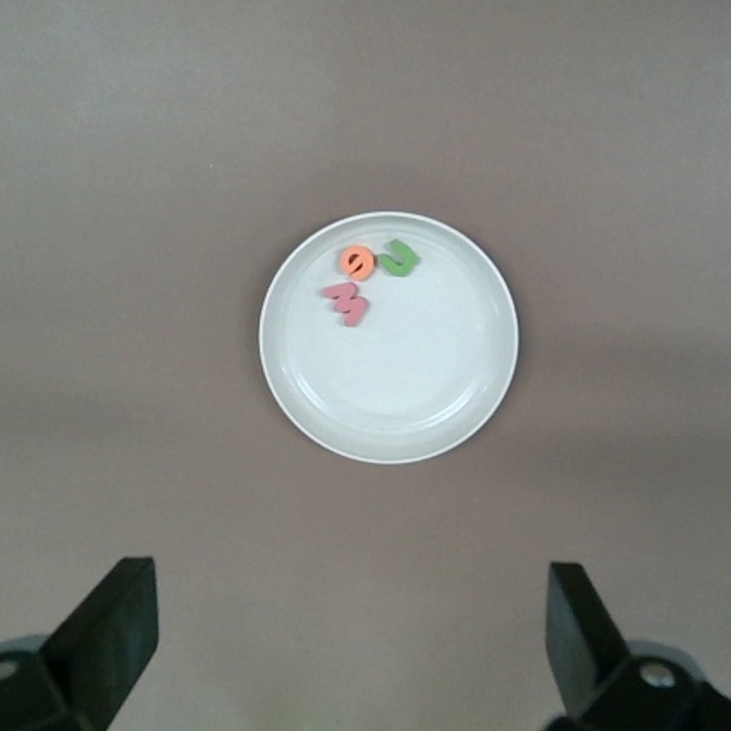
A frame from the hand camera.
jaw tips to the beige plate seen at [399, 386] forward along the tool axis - 37.6 centimetres
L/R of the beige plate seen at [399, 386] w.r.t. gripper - right
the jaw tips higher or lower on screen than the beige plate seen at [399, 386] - lower
